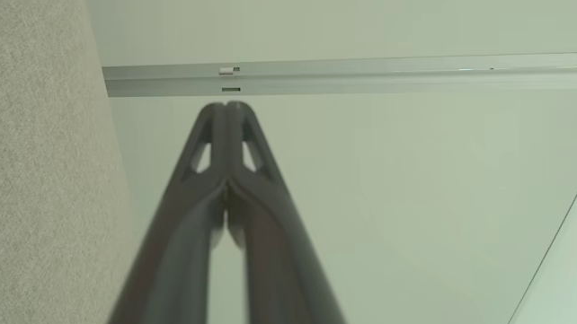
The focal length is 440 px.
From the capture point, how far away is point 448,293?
1.291 metres

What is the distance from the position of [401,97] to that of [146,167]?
53.1 centimetres

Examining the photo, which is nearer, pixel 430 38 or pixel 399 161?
pixel 430 38

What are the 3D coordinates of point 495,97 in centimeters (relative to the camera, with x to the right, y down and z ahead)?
(38.2, -12.4, 87.5)

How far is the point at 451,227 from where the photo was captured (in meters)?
1.116

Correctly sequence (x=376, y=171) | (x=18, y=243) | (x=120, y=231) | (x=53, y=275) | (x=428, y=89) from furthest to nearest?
(x=376, y=171) > (x=428, y=89) > (x=120, y=231) > (x=53, y=275) > (x=18, y=243)

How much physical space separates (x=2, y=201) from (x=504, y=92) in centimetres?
85.7

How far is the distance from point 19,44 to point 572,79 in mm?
908

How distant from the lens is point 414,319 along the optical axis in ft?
4.493

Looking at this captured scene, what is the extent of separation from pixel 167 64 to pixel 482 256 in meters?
0.897

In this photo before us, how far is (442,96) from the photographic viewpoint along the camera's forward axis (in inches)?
33.94

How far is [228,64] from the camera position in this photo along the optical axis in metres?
0.775

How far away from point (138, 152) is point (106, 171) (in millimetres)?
487

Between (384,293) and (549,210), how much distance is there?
44.5cm

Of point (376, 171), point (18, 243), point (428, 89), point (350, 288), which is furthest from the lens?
point (350, 288)

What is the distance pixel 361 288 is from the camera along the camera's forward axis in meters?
1.259

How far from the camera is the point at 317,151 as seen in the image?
36.60 inches

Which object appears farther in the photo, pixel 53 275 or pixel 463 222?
pixel 463 222

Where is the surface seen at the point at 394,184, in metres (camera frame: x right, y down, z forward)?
(0.223, 0.043, 1.008)

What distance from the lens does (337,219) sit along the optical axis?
107.2cm

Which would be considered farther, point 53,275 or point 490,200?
point 490,200

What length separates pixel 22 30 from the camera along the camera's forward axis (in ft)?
0.823

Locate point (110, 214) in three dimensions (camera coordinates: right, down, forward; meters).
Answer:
(-0.181, 0.055, 0.446)
